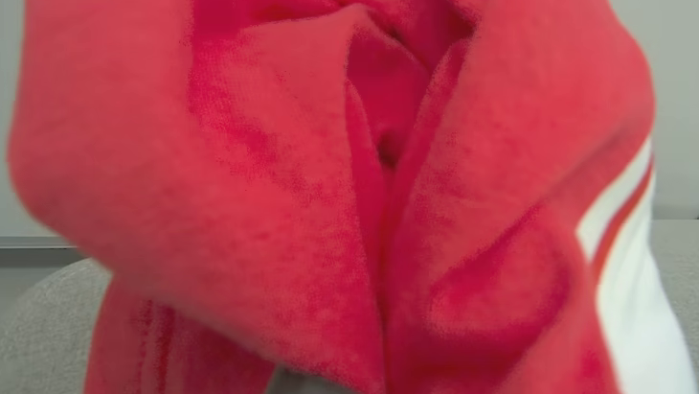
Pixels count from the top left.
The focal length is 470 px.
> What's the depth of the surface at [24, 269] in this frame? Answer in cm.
62.1 cm.
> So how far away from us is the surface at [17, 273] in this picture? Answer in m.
0.615 m.
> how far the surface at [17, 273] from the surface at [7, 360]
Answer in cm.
45.2 cm.
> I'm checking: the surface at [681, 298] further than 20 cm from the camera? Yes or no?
Yes.
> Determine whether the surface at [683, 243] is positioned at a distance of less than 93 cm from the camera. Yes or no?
Yes.
